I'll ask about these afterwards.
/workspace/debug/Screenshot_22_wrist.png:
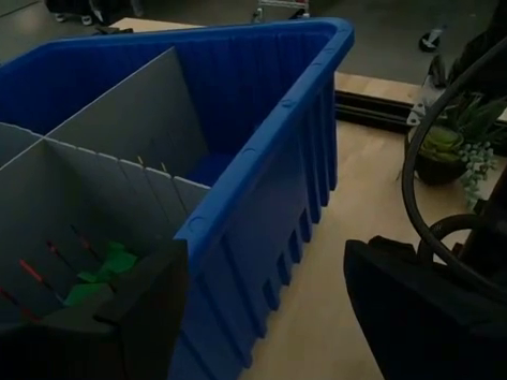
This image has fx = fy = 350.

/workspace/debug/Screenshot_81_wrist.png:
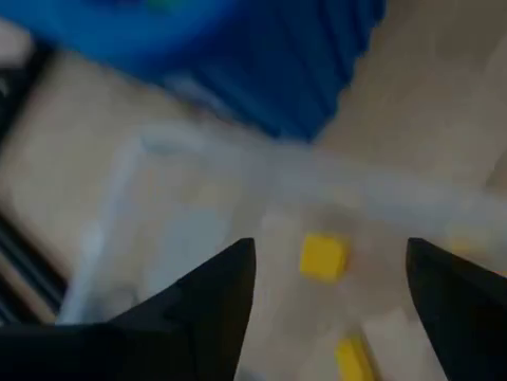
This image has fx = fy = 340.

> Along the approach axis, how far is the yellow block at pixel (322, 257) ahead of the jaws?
0.141 metres.
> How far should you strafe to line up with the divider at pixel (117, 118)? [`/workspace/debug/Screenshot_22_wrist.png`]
0.158 metres to the left.
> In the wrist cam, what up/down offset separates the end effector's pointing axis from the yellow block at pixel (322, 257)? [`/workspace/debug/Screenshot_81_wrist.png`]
0.085 metres down.
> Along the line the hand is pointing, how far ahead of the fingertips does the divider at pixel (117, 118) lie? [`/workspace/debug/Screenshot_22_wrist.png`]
0.330 metres.
